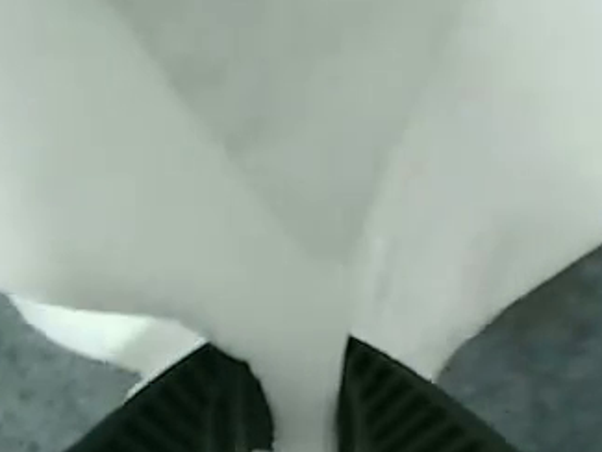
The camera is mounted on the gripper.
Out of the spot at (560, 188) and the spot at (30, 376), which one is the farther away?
the spot at (30, 376)
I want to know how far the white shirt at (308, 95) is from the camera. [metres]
0.199 metres
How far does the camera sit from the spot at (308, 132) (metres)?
0.201 metres
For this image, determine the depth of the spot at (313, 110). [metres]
0.200 metres
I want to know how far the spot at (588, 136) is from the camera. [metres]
0.193 metres
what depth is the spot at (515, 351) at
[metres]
0.213 metres
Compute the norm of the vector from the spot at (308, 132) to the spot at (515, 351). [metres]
0.077 metres
